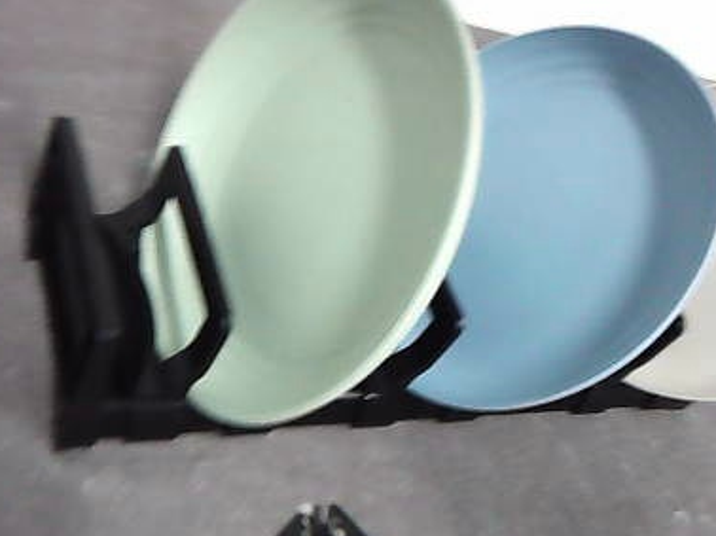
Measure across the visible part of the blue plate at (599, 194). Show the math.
True size ≈ 18.3 cm
Edge pixels: (545, 402), (622, 32)
Size in pixels = √((622 − 545)² + (402 − 32)²) = 378 px
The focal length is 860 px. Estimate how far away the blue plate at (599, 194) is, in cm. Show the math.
Depth = focal length × true size ÷ size in pixels = 860 × 18.3 ÷ 378 = 41.6 cm
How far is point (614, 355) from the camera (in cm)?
37.8
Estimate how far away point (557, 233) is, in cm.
43.0
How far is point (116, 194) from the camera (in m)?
0.470
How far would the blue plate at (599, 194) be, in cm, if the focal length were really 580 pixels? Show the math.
Depth = focal length × true size ÷ size in pixels = 580 × 18.3 ÷ 378 = 28.1 cm
